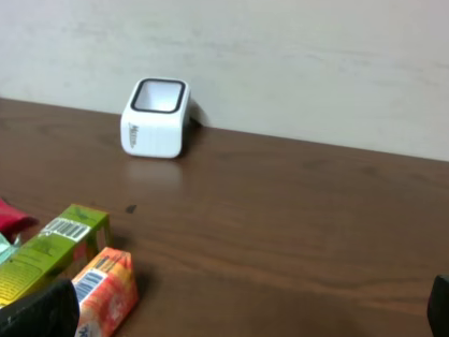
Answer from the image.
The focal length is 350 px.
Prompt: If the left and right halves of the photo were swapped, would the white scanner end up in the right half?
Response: yes

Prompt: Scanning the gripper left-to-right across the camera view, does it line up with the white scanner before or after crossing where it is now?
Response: before

